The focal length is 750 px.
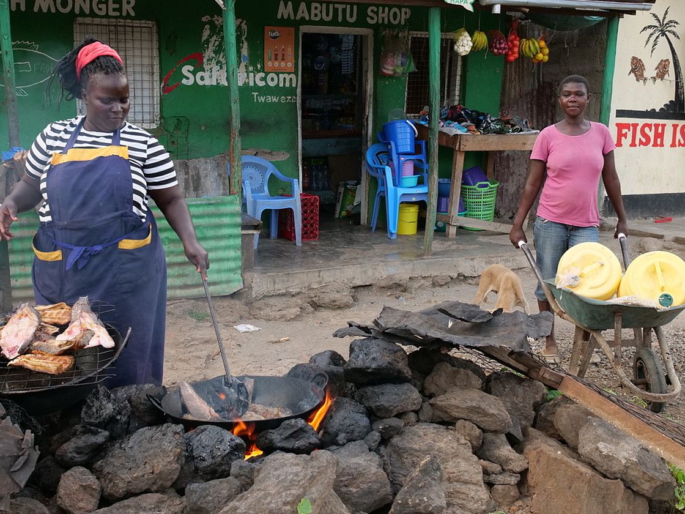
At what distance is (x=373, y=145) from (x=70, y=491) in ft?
23.8

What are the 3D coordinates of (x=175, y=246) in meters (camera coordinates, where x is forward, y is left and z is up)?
(7.20, 1.59, 0.10)

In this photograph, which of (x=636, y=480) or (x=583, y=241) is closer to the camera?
(x=636, y=480)

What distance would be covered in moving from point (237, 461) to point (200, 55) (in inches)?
258

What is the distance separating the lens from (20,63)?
7.85m

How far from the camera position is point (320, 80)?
10.5 m

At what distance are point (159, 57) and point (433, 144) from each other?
326 centimetres

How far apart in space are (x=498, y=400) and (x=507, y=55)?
733 cm

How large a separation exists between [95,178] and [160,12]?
5.61m

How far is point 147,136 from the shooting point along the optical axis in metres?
3.66

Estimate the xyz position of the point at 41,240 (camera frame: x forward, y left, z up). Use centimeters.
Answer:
(361, 145, 8)

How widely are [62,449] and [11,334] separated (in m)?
0.54

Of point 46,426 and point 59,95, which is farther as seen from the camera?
point 59,95

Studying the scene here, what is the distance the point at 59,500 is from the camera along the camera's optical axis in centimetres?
300

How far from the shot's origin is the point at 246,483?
3.10 meters

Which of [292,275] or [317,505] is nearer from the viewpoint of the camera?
[317,505]

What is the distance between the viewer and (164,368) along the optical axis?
564 cm

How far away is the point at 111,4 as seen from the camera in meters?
8.22

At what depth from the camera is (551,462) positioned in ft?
12.1

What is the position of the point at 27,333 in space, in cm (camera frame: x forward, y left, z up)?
(317, 133, -32)

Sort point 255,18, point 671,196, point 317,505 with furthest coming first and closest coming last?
point 671,196 > point 255,18 > point 317,505

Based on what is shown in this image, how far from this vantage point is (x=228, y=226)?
24.0 feet

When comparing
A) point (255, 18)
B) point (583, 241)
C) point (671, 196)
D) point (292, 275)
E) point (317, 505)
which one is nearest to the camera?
point (317, 505)
